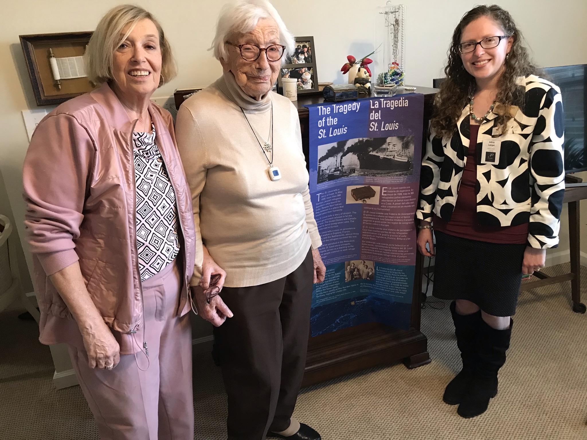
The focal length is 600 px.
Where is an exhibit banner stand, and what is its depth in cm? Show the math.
Pixel: (364, 209)
Endpoints: (361, 324), (370, 98)
Size in the image = √((370 - 361)² + (324 - 98)²) = 226 px
Actual size ≈ 88.8 cm
Distance = focal length · actual size / size in the image = 600 · 88.8 / 226 = 235.8 cm
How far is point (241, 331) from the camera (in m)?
1.939
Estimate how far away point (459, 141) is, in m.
2.155
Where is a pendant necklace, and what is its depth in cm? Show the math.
Pixel: (266, 147)
Endpoints: (241, 106), (276, 179)
Size in the image = √((276 - 241)² + (179 - 106)²) = 81 px
Actual size ≈ 25.2 cm
Distance = focal length · actual size / size in the image = 600 · 25.2 / 81 = 186.7 cm
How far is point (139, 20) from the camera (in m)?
1.662
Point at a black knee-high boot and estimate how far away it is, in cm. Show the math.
Pixel: (467, 353)
Endpoints: (455, 404), (468, 315)
Size in the image = √((468 - 455)² + (404 - 315)²) = 90 px
Actual size ≈ 37.1 cm
Distance = focal length · actual size / size in the image = 600 · 37.1 / 90 = 247.3 cm
